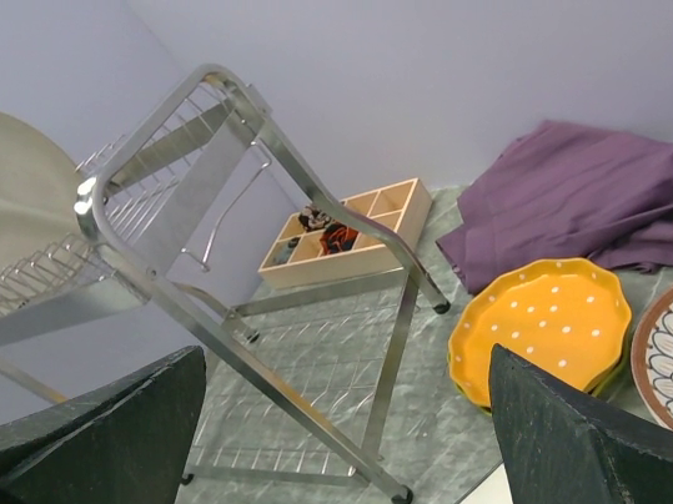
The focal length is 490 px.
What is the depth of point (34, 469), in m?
0.07
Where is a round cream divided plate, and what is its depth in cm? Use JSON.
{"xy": [15, 181], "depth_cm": 53.7}
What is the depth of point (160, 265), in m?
0.33
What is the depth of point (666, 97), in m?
0.60
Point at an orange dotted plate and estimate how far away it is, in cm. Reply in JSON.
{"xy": [558, 312], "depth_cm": 52.5}
